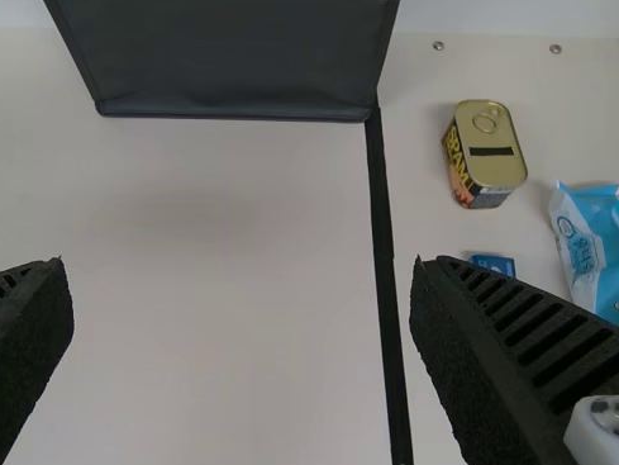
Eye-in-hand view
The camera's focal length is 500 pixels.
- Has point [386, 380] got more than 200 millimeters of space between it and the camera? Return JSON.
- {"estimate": true}
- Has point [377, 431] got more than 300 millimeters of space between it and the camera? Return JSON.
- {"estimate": true}
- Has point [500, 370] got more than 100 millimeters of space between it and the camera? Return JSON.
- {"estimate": false}
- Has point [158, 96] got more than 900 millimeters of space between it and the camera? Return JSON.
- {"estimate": false}
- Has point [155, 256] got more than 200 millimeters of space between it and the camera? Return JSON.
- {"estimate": true}
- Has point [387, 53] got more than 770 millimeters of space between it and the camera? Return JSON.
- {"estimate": false}
